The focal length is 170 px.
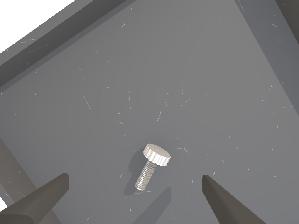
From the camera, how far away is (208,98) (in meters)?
0.13

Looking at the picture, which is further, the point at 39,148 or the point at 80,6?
the point at 39,148

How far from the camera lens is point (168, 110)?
129 millimetres

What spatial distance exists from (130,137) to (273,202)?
4.84 inches

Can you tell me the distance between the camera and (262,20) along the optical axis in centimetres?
12.1

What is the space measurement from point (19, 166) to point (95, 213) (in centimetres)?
7.2

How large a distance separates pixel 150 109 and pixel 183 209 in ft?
0.28

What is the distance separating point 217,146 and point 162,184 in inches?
2.07

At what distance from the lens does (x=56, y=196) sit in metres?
0.10

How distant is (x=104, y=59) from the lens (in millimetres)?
127

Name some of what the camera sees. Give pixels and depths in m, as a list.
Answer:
- bolt (156,157): 0.114 m
- tray (159,95): 0.128 m

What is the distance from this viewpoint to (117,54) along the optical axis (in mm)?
126

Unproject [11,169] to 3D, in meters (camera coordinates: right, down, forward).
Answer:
(-0.104, 0.043, 0.129)

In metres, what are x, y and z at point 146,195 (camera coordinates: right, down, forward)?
(-0.002, 0.067, 0.137)

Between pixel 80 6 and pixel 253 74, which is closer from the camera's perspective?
pixel 80 6

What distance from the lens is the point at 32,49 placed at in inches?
4.40

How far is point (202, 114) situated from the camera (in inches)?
5.07
